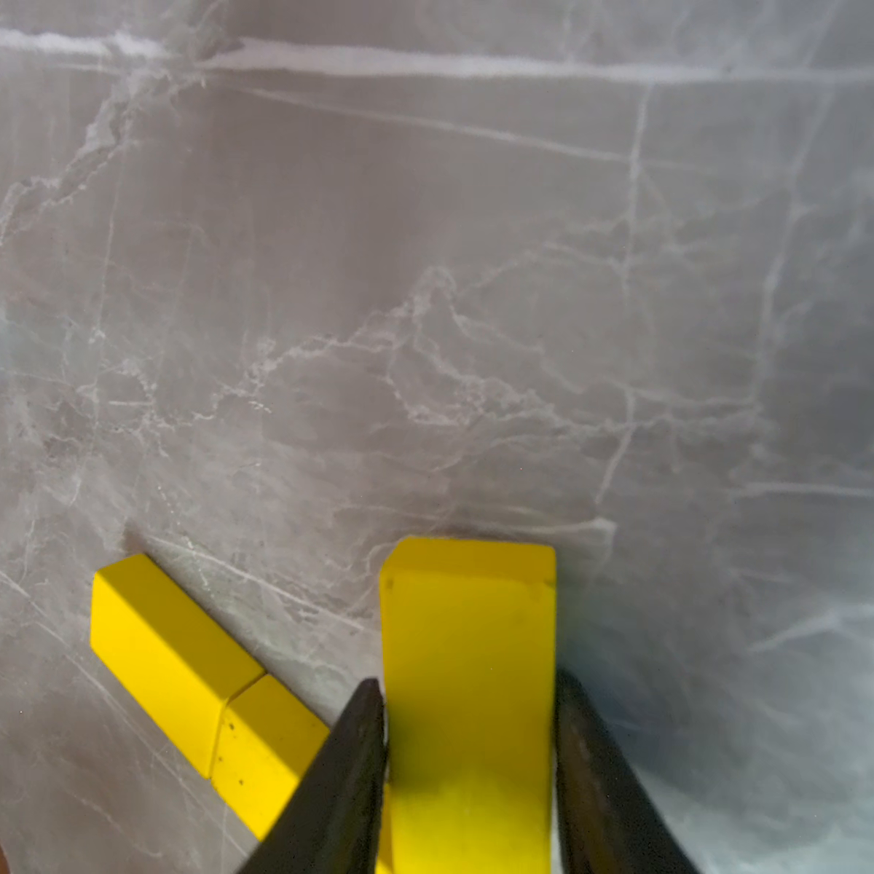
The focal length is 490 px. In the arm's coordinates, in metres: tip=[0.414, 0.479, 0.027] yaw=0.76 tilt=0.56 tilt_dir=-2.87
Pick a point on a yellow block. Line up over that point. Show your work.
Yellow block: at (467, 596)
Where the gripper would land: (473, 706)
Offset right in the picture ≈ 0.001 m
Offset up in the picture ≈ 0.026 m
Picture right, in the arm's axes = (cos(yaw), sin(yaw)) = (cos(0.76), sin(0.76)) = (0.725, 0.689)
Picture up, in the arm's axes = (-sin(yaw), cos(yaw)) = (-0.689, 0.725)
Move = offset right * picture right + offset up * picture up = 0.001 * (0.725, 0.689) + 0.026 * (-0.689, 0.725) = (-0.017, 0.020) m
Target = tip + move = (0.414, 0.479) + (-0.017, 0.020) = (0.397, 0.499) m
Length of the move = sqrt((-0.017)^2 + 0.020^2) = 0.026 m
Lined up to begin with (within 0.02 m)? 0.026 >= 0.02, so no
